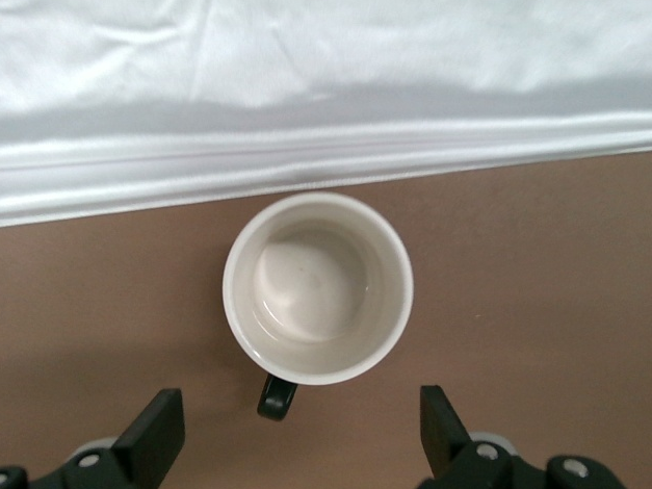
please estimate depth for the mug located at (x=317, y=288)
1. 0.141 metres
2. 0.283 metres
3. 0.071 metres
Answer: 2
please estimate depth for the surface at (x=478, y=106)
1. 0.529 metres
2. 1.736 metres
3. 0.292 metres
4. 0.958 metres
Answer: 3
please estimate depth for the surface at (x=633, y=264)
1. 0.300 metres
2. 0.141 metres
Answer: 1
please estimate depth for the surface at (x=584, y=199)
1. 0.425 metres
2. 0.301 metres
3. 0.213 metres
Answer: 2
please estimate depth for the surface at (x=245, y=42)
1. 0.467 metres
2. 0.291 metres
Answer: 2
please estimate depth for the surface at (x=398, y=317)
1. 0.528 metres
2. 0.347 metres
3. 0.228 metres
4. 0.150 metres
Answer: 3
